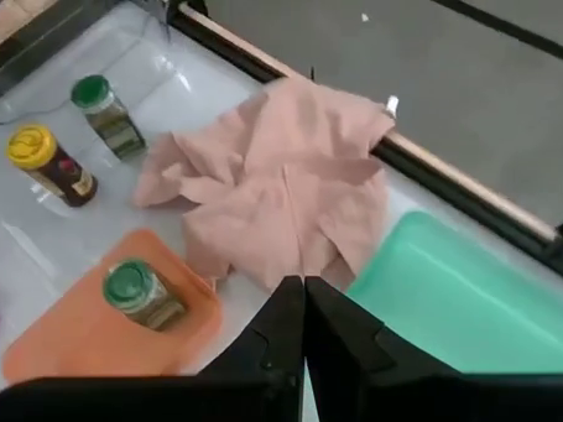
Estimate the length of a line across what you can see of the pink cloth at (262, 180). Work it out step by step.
Actual size ≈ 29.5 cm
Opposite edges: (145, 161), (386, 201)
Size in the image = √((386 - 145)² + (201 - 161)²) = 244 px
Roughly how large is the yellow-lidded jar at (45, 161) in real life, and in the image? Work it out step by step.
Actual size ≈ 11.0 cm
Opposite edges: (16, 132), (86, 202)
Size in the image = √((86 - 16)² + (202 - 132)²) = 99 px
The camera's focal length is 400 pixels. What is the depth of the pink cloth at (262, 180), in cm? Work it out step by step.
Distance from the camera = focal length · actual size / size in the image = 400 · 29.5 / 244 = 48.4 cm
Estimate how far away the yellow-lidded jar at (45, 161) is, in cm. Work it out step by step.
Distance from the camera = focal length · actual size / size in the image = 400 · 11.0 / 99 = 44.4 cm
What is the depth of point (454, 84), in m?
1.564
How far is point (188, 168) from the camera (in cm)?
49.0
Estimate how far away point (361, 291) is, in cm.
40.5
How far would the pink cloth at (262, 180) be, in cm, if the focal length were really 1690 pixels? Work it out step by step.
Distance from the camera = focal length · actual size / size in the image = 1690 · 29.5 / 244 = 204.3 cm
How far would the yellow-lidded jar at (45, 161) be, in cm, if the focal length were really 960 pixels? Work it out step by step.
Distance from the camera = focal length · actual size / size in the image = 960 · 11.0 / 99 = 106.7 cm
